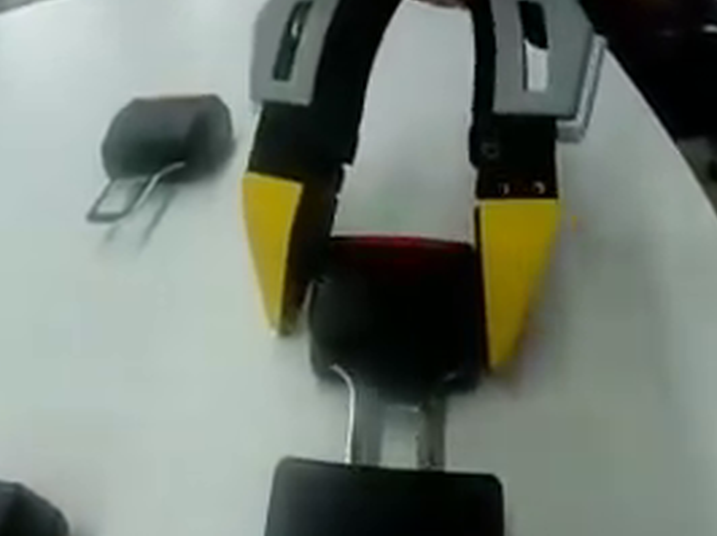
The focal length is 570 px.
### Depth comparison between the surface at x=661, y=168 and the surface at x=184, y=4: which is farther? Reply in plain English.
Given the surface at x=661, y=168 and the surface at x=184, y=4, the farther one from the lens is the surface at x=184, y=4.

### Of the two, the surface at x=691, y=402 and the surface at x=79, y=95, which one is farther back? Reply in plain English.
Given the surface at x=691, y=402 and the surface at x=79, y=95, the farther one from the lens is the surface at x=79, y=95.

### closer one? the surface at x=295, y=515 / the surface at x=370, y=249
Reply in plain English.
Looking at the surface at x=295, y=515 and the surface at x=370, y=249, what sits nearer the lens is the surface at x=295, y=515.

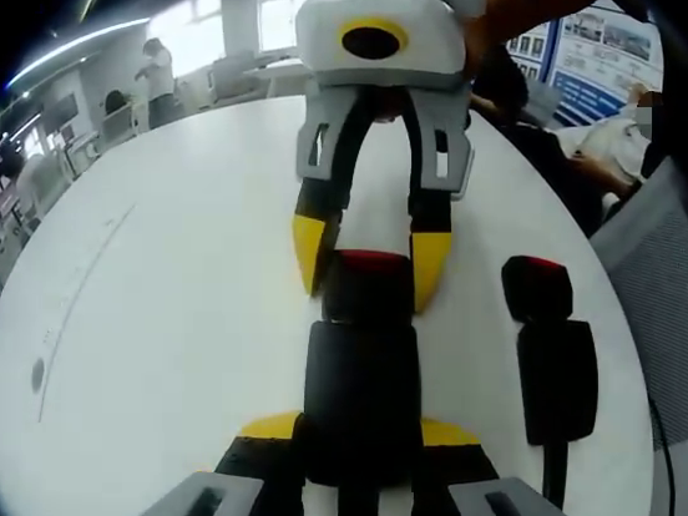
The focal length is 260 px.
### Depth comparison between the surface at x=286, y=329 and the surface at x=268, y=148: which is farther? Reply in plain English.
Given the surface at x=286, y=329 and the surface at x=268, y=148, the farther one from the lens is the surface at x=268, y=148.

### Of the two, the surface at x=424, y=106 and the surface at x=281, y=82, which one is farther back? Reply in plain English.
Given the surface at x=424, y=106 and the surface at x=281, y=82, the farther one from the lens is the surface at x=281, y=82.

